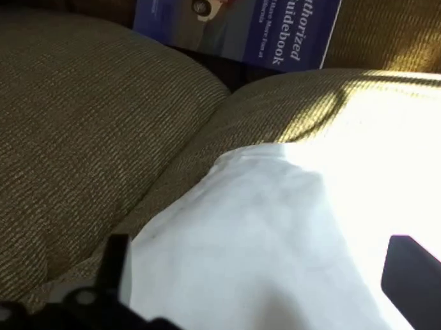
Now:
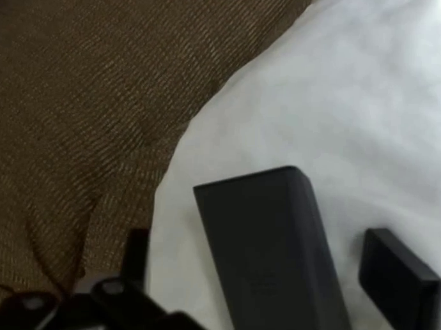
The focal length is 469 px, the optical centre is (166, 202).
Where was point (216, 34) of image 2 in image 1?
[125, 157]
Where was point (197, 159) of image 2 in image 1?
hidden
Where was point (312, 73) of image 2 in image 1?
[227, 246]
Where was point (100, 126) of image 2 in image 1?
[3, 239]
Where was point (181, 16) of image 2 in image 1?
[93, 136]
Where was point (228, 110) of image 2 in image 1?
[150, 267]
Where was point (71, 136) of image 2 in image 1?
out of view
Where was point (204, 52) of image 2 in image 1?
[112, 172]
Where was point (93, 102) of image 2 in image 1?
out of view
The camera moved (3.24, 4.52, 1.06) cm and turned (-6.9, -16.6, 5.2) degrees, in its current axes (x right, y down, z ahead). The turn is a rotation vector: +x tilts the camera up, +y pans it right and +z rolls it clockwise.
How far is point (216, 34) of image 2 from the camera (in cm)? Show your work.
Same point in image 1: (125, 157)
Lens distortion: small
Corrected for the turn = (125, 157) rotated by (6.9, 16.6, -5.2) degrees = (256, 95)
Parallax in y = 95 - 34 = 61 px
Pixels from centre = 95 - 202 = -107 px
Depth = (focal length × move down - pixels from centre × move ahead) / parallax = (469 × 4.52 - (-107) × 1.06) / 61 = (2119.88 - (-113.42)) / 61 = 2233.3 / 61 = 36.6 cm
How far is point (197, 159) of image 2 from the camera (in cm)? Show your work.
Same point in image 1: hidden, so can't triangulate
Estimated depth ≈ 21.7 cm
